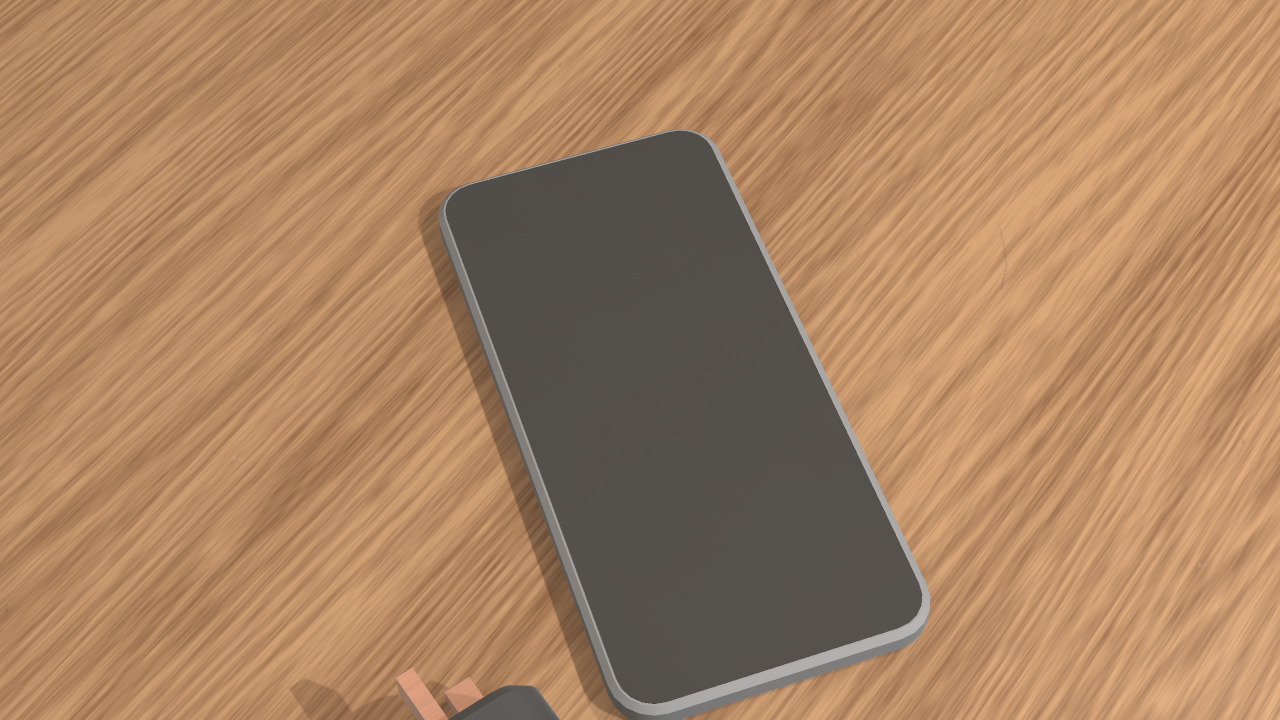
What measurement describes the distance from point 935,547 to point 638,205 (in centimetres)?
11.6

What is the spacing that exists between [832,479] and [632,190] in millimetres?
97

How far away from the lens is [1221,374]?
19.23 inches

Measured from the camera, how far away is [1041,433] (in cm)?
47.9

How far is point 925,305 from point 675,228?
6.5 cm

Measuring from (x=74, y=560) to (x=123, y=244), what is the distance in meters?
0.091

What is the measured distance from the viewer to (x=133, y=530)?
0.465 meters

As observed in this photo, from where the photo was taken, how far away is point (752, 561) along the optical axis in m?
0.450

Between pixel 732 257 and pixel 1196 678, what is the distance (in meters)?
0.149

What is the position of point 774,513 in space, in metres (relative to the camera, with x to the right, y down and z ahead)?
(0.031, 0.035, 0.457)

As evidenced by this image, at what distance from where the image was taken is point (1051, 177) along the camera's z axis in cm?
52.3

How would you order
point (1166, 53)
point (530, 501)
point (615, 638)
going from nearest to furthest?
point (615, 638)
point (530, 501)
point (1166, 53)

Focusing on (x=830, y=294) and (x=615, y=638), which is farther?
(x=830, y=294)

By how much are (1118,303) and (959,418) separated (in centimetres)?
5.4

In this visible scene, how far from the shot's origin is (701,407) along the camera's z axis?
47.4 cm

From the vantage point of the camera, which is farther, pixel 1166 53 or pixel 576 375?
pixel 1166 53

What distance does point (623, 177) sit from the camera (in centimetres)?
51.3

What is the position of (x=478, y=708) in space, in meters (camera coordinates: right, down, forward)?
(-0.032, 0.070, 0.402)

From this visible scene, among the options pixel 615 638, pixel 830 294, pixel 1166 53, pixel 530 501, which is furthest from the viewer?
pixel 1166 53

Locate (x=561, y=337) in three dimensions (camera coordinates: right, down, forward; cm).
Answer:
(-1.9, -0.5, 48.5)

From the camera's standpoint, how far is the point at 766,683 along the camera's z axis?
43.6cm

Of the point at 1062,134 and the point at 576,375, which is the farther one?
the point at 1062,134

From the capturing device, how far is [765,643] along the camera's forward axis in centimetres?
43.9
